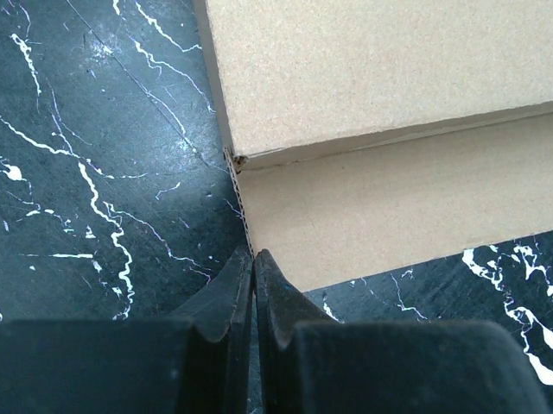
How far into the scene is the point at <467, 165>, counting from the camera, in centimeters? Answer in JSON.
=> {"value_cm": 19.6}
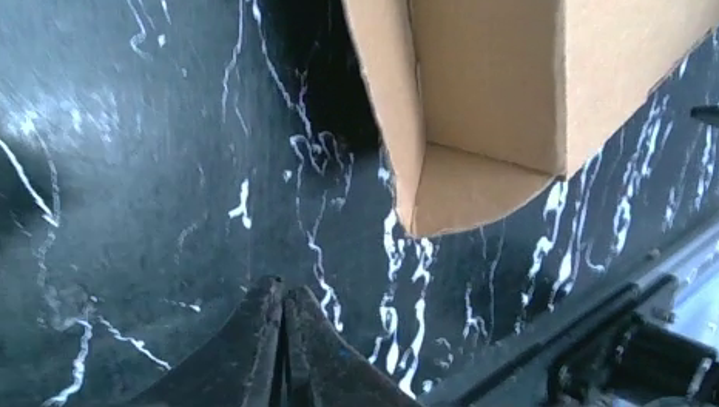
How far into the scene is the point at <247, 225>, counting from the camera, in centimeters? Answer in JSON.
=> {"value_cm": 21.7}
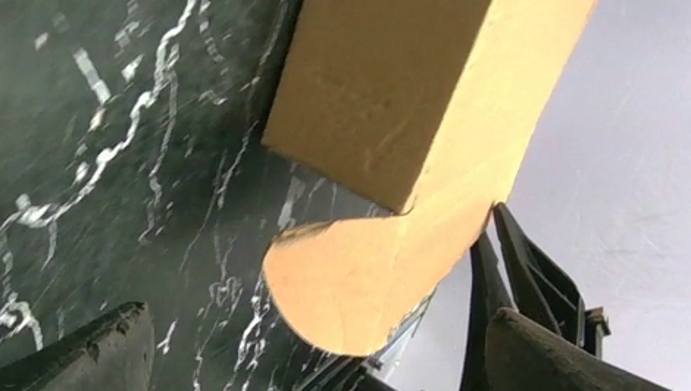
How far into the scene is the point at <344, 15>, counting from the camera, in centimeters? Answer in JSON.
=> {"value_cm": 21.3}
